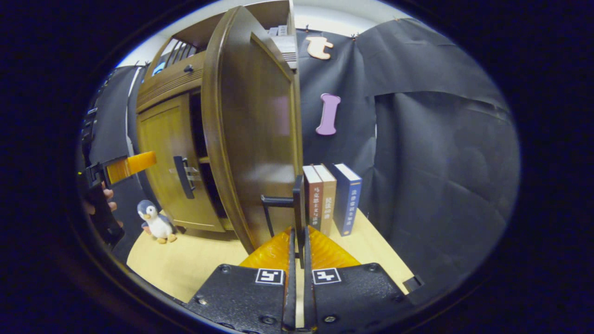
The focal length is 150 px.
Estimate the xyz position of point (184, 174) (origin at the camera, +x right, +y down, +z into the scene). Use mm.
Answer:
(-309, 12, 321)

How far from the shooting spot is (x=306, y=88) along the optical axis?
0.845 metres

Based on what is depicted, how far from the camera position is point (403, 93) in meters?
0.496

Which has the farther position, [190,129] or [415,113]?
[415,113]

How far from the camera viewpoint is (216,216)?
16.52 inches

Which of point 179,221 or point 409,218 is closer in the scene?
point 179,221

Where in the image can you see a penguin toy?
(155, 222)

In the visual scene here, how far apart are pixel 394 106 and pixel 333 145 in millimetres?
527

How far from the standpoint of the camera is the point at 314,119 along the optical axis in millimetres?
941

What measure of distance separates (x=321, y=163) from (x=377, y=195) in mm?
498

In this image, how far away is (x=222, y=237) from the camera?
52.0cm

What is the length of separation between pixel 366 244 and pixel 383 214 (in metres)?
0.553

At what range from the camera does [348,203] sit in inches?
17.62

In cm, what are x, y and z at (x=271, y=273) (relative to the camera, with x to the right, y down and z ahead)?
(-1.4, 6.2, 6.1)

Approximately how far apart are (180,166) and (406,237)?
104.0 cm

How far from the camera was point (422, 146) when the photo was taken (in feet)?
1.569

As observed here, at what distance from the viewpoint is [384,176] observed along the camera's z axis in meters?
0.876
